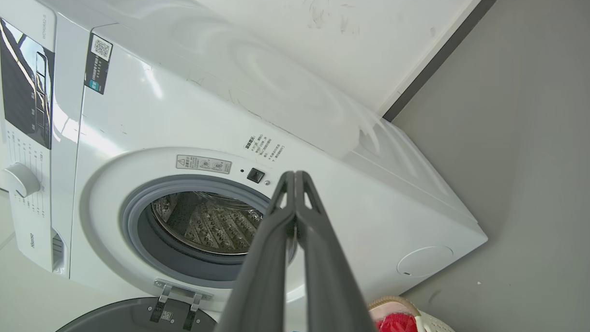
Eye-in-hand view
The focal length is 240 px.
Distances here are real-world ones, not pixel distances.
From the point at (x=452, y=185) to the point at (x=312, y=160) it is 0.483 m.
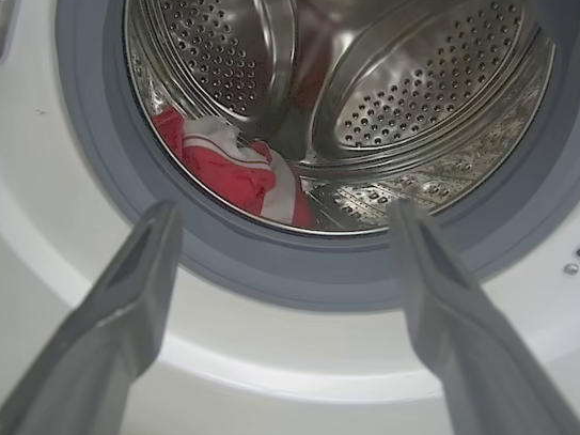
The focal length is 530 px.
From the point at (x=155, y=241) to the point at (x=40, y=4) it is 0.274 m.
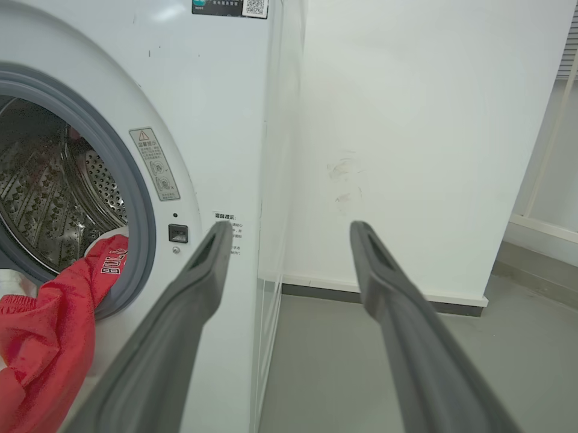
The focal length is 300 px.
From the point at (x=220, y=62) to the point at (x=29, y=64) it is 0.215 m.
